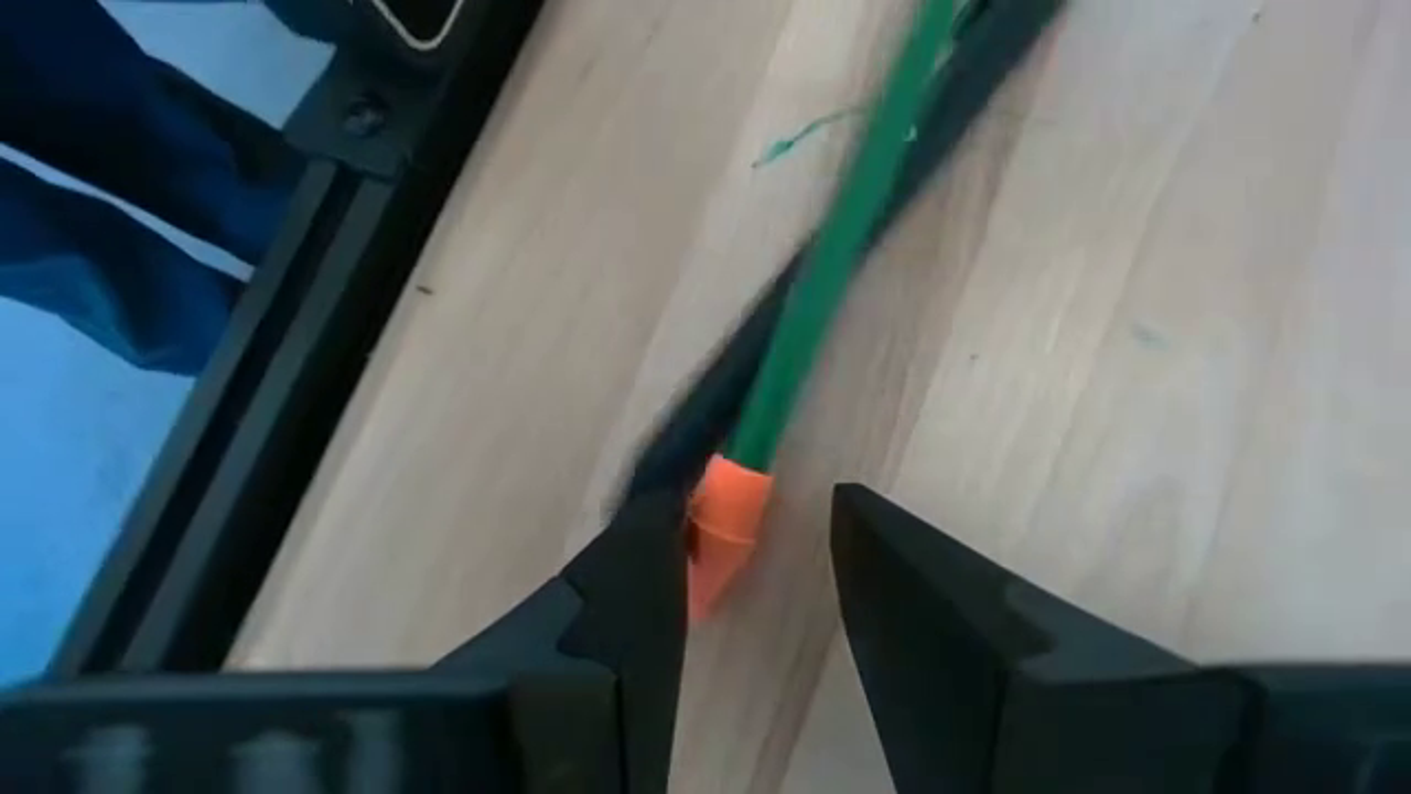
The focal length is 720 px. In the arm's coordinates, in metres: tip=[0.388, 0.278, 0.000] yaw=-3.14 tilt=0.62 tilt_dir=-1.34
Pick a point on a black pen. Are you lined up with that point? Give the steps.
Black pen: at (728, 376)
Spot straight below the gripper: (775, 513)
Offset right in the picture ≈ -0.007 m
Offset up in the picture ≈ 0.022 m
Picture right, in the arm's axes = (cos(yaw), sin(yaw)) = (cos(-3.14), sin(-3.14)) = (-1.000, -0.002)
Picture up, in the arm's axes = (-sin(yaw), cos(yaw)) = (0.002, -1.000)
Move = offset right · picture right + offset up · picture up = -0.007 · (-1.000, -0.002) + 0.022 · (0.002, -1.000) = (0.007, -0.022) m
Target = tip + move = (0.388, 0.278) + (0.007, -0.022) = (0.395, 0.256) m
Distance to move = √(0.007² + (-0.022)²) = 0.023 m
Lined up (within 0.02 m)? 0.023 ≥ 0.02, so no
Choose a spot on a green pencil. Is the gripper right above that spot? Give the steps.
Green pencil: at (849, 221)
Spot straight below the gripper: (775, 513)
Offset right in the picture ≈ 0.013 m
Offset up in the picture ≈ 0.047 m
Picture right, in the arm's axes = (cos(yaw), sin(yaw)) = (cos(-3.14), sin(-3.14)) = (-1.000, -0.002)
Picture up, in the arm's axes = (-sin(yaw), cos(yaw)) = (0.002, -1.000)
Move = offset right · picture right + offset up · picture up = 0.013 · (-1.000, -0.002) + 0.047 · (0.002, -1.000) = (-0.013, -0.047) m
Target = tip + move = (0.388, 0.278) + (-0.013, -0.047) = (0.375, 0.231) m
Distance to move = √((-0.013)² + (-0.047)²) = 0.049 m
Lined up (within 0.02 m)? 0.049 ≥ 0.02, so no
